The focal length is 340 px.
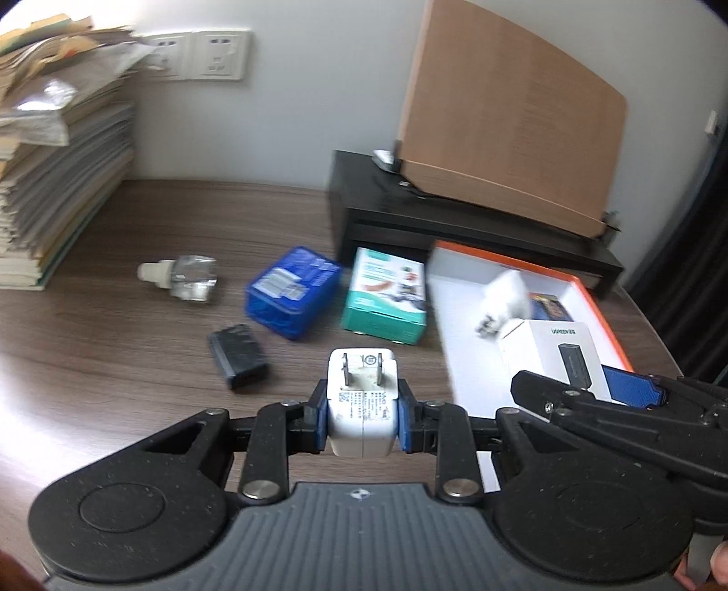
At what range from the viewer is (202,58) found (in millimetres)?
347

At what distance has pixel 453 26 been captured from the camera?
0.29 m

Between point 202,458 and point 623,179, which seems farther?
point 623,179

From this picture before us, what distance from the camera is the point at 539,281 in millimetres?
420

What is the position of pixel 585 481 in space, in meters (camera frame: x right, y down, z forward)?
(0.047, 0.036, 0.053)

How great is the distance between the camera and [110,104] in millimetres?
327

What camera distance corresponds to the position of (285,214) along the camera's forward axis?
1.459ft

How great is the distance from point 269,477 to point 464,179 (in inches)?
16.11

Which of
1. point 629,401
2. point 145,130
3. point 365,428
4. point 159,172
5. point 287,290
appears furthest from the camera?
point 159,172

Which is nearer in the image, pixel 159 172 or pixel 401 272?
pixel 401 272

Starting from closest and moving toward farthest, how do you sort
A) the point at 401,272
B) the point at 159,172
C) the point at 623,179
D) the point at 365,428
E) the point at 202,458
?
1. the point at 202,458
2. the point at 365,428
3. the point at 401,272
4. the point at 159,172
5. the point at 623,179

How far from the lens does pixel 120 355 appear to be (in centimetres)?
23.2

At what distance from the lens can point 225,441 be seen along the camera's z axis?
0.286 ft

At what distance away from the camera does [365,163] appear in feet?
1.46

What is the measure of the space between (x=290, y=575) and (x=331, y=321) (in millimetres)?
285

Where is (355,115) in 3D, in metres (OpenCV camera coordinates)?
(-0.011, -0.296, 0.455)

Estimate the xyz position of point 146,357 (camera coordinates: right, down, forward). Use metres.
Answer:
(-0.179, 0.039, 0.239)

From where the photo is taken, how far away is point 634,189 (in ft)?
1.94

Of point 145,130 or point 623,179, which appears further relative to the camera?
point 623,179

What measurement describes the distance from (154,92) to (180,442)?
53.8 cm

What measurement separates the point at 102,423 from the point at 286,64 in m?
0.49

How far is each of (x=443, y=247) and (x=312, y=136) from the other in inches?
10.68

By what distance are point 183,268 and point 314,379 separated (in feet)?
0.53
